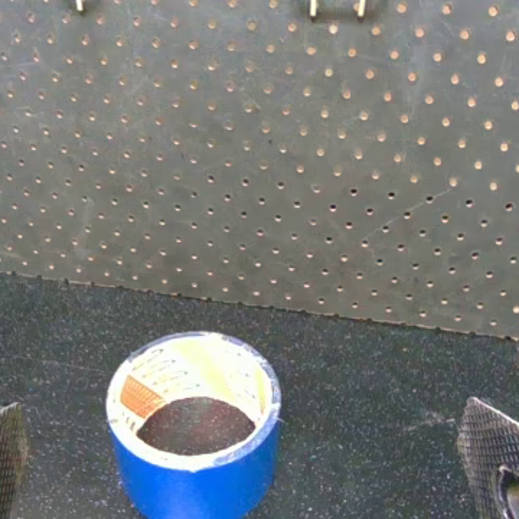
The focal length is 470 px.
To line up with the blue tape roll at (196, 424), the gripper must shift left.
The forward distance from the fingertips along the tool axis to the blue tape roll at (196, 424) is 0.11 meters.
